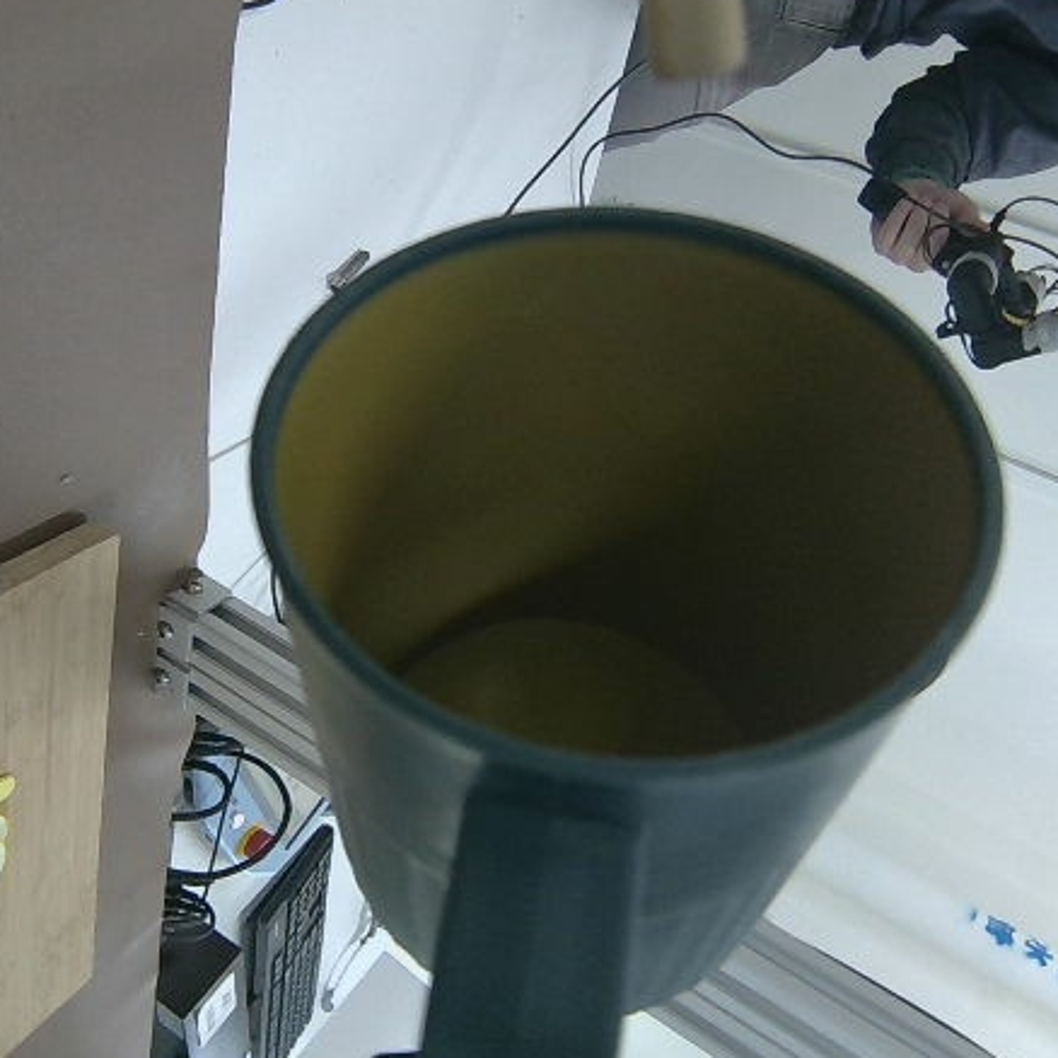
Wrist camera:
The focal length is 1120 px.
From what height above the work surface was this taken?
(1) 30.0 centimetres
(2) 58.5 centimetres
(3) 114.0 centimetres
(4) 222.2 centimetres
(1) 30.0 centimetres
